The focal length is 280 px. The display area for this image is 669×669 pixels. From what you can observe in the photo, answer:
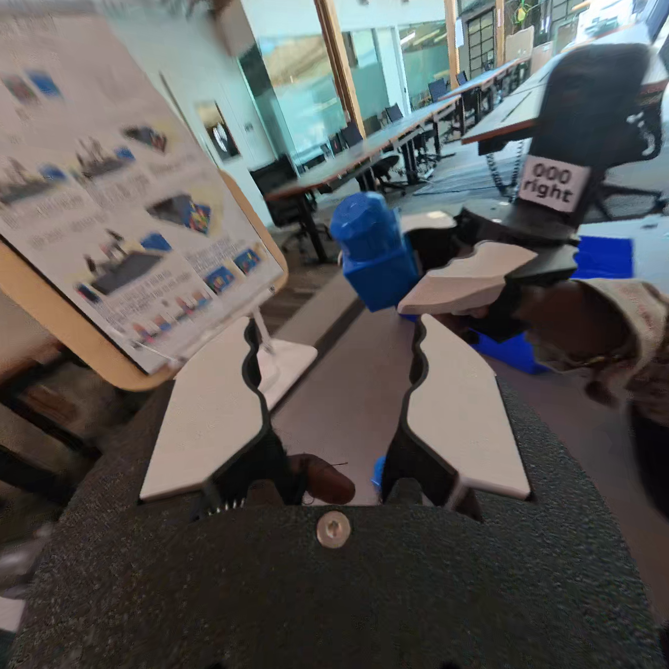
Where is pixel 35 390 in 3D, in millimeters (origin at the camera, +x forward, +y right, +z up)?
(1895, -2019, -378)

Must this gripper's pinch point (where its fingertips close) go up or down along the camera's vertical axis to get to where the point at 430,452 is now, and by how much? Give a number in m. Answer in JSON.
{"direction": "down", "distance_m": 0.037}

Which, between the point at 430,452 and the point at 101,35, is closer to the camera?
the point at 430,452

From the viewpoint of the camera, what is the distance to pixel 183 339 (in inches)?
16.31

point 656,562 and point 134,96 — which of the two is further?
point 134,96

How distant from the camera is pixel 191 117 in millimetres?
4205

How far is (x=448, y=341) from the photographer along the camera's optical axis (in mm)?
105

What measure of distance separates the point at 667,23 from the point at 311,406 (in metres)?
3.701

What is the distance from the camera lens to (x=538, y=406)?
0.345m

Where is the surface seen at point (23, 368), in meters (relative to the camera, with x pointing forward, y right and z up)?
(1.202, -1.330, -0.144)

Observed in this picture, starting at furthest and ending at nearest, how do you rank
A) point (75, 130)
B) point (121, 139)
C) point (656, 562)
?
point (121, 139), point (75, 130), point (656, 562)

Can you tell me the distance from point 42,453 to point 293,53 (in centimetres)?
632.6

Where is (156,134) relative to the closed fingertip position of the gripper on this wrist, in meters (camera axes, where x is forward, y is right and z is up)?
(0.271, -0.263, 0.287)

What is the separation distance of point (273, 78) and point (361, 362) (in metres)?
5.916

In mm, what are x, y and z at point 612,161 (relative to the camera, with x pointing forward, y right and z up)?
(164, 163, 102)

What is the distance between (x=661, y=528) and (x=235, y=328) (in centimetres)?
37.3

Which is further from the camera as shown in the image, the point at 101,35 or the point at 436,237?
the point at 101,35

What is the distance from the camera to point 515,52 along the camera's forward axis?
15.207 ft

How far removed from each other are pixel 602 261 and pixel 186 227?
0.622 m

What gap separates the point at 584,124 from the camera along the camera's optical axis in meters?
0.156

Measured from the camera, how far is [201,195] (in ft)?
1.464

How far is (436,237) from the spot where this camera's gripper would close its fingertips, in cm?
9.7

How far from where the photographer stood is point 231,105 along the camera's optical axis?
4640 mm

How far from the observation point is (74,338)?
341 mm

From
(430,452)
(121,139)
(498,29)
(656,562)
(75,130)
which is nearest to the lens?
(430,452)

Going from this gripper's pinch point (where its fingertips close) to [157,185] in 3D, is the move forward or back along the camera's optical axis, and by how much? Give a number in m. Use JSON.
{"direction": "forward", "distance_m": 0.262}

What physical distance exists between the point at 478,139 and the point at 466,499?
1.969 meters
